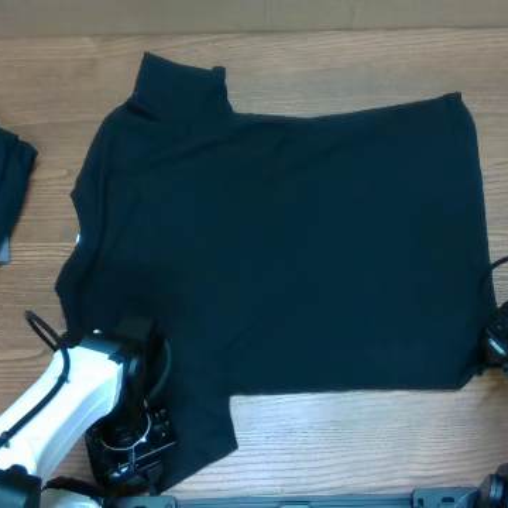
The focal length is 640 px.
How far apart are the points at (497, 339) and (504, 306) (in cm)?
4.8
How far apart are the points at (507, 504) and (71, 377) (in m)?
0.472
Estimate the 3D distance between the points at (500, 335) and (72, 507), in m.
0.532
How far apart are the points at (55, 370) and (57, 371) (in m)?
0.003
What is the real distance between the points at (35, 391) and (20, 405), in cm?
2.3
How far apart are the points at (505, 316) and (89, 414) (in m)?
0.526
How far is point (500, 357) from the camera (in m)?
0.807
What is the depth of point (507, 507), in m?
0.683
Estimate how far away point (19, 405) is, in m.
0.515
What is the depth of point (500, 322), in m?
0.810
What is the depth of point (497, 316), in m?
0.813
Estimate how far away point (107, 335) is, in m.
0.644
